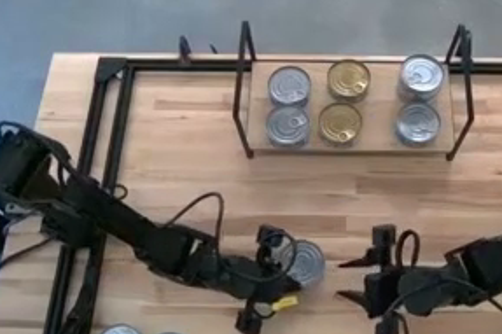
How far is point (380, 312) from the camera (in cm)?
80.6
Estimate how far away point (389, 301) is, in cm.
81.6
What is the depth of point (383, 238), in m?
0.865
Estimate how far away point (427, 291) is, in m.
0.752
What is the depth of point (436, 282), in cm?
75.0
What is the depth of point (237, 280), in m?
0.795
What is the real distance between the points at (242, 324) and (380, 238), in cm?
26.9
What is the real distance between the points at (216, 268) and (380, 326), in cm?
27.2
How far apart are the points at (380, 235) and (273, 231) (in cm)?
17.8
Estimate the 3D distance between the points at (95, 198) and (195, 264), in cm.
18.7
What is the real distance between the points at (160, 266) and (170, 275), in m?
0.023
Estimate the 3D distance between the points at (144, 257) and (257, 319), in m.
0.215
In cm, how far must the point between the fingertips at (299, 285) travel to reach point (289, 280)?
3.4
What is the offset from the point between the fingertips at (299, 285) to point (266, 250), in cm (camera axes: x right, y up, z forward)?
-5.4, 7.0, -4.8
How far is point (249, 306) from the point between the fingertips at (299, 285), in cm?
10.5
